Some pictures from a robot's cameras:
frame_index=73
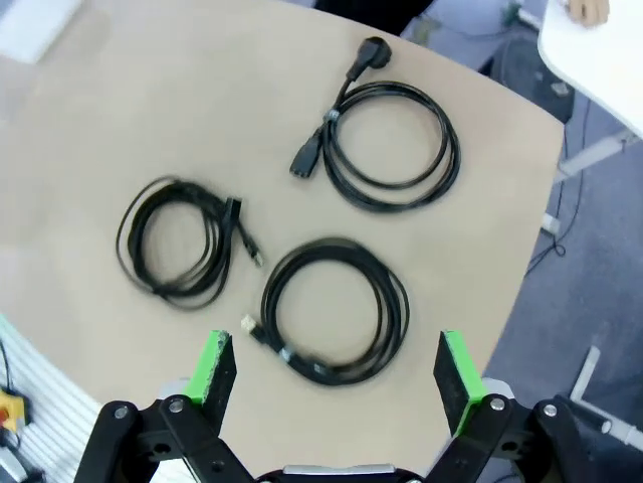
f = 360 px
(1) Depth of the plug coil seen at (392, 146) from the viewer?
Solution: 15.6 inches
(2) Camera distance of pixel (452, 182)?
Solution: 15.1 inches
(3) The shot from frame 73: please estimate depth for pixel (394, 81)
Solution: 15.8 inches
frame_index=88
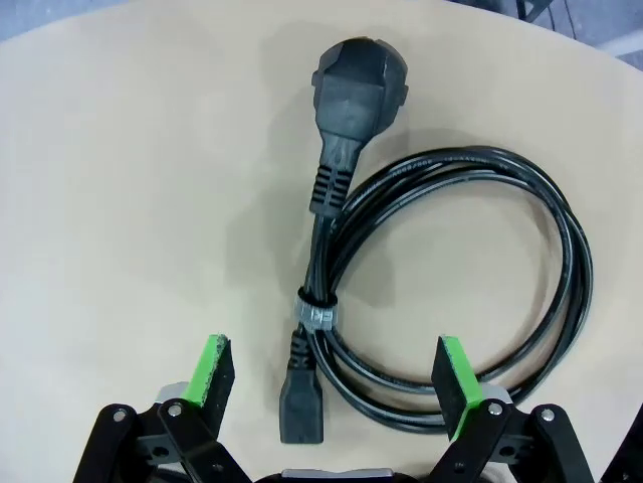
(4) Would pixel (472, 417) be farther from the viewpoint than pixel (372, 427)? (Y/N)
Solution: N
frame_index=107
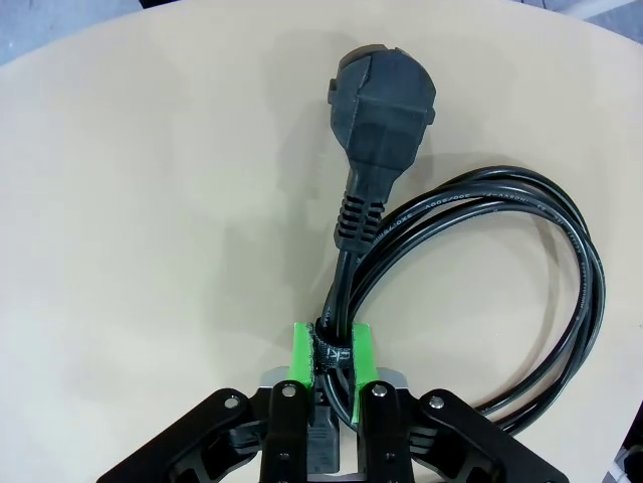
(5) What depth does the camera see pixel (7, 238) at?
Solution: 5.6 inches
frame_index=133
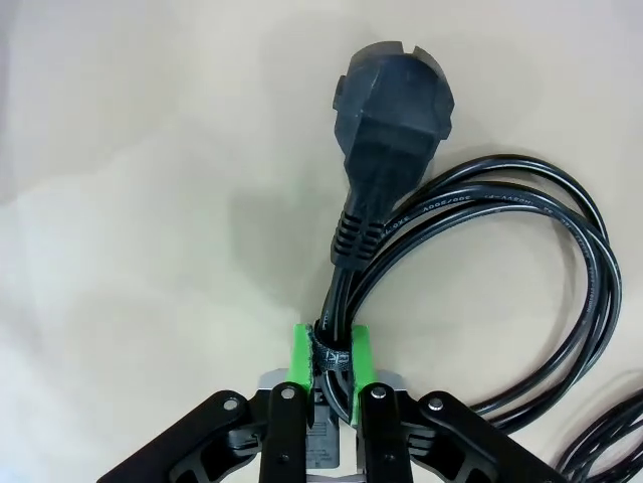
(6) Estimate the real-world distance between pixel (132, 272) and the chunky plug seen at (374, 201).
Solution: 4.8 inches
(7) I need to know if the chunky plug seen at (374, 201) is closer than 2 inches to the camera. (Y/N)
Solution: N
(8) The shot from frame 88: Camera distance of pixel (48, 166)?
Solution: 6.1 inches
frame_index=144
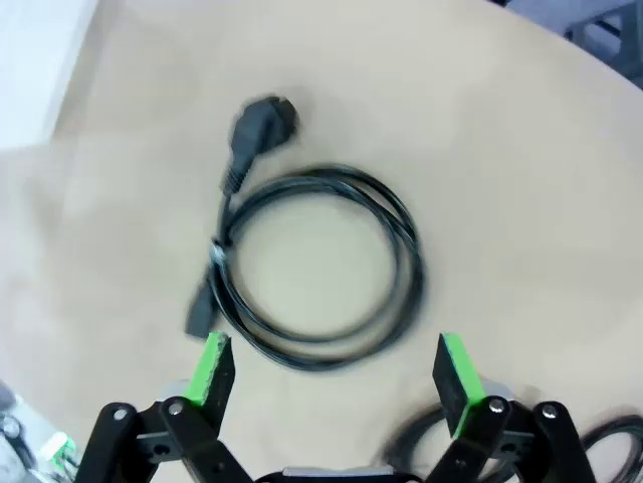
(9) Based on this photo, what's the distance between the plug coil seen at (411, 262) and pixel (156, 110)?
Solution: 8.9 inches
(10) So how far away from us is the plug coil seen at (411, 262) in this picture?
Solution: 9.6 inches
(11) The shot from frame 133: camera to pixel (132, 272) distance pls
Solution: 6.2 inches
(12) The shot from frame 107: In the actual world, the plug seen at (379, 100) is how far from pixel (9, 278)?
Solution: 8.1 inches
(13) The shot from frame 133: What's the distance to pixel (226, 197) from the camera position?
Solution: 5.4 inches
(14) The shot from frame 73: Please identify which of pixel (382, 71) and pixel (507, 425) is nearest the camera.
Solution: Pixel (507, 425)
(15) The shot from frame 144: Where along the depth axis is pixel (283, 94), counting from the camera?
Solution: 9.2 inches
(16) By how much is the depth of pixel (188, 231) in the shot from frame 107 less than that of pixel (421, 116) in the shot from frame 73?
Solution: 10.0 inches
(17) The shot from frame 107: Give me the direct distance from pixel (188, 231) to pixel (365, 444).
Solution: 4.2 inches
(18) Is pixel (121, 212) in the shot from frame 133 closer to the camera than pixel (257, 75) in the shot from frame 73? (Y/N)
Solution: Y
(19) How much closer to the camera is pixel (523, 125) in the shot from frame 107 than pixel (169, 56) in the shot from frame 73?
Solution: 11.5 inches
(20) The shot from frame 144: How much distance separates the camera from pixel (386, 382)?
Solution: 10.7 inches
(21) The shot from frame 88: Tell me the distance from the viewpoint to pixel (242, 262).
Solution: 6.5 inches
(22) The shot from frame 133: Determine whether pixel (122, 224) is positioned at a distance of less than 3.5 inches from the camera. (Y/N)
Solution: N
